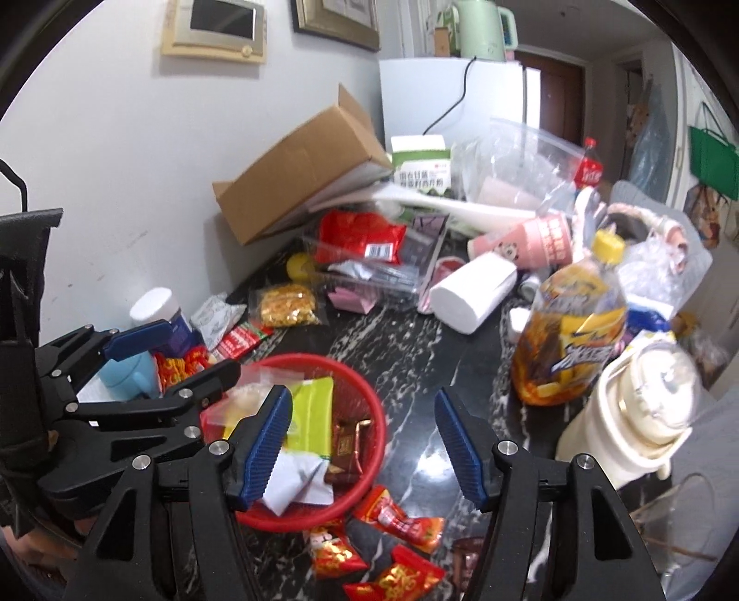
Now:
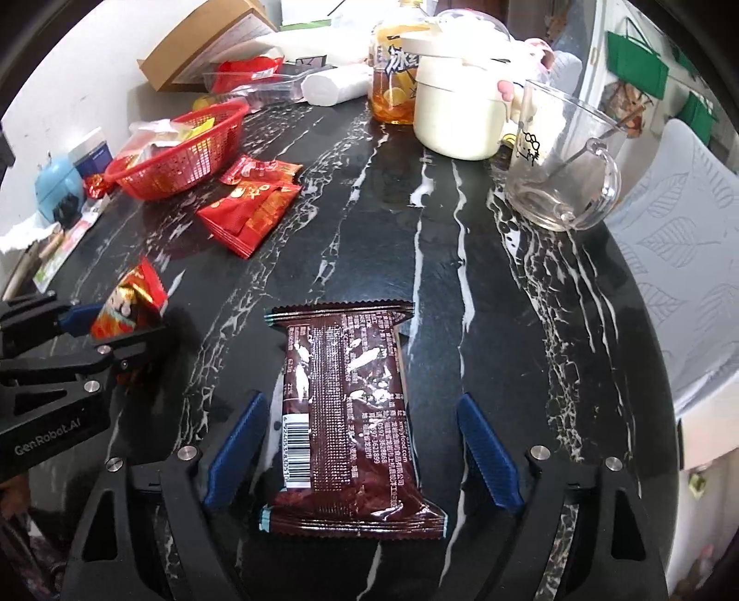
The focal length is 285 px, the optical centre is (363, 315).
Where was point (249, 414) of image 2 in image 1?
on the gripper
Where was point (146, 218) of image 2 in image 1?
hidden
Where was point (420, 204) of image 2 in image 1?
[533, 577]
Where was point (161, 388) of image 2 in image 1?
out of view
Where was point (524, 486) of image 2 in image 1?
on the gripper
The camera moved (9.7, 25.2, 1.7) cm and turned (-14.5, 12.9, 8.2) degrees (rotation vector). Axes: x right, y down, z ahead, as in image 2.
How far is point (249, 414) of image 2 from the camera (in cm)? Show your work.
In image 1: it moves with the camera, so can't triangulate
Depth ≈ 9.2 cm
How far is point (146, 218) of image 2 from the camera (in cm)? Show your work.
In image 1: hidden, so can't triangulate
Depth ≈ 20.9 cm
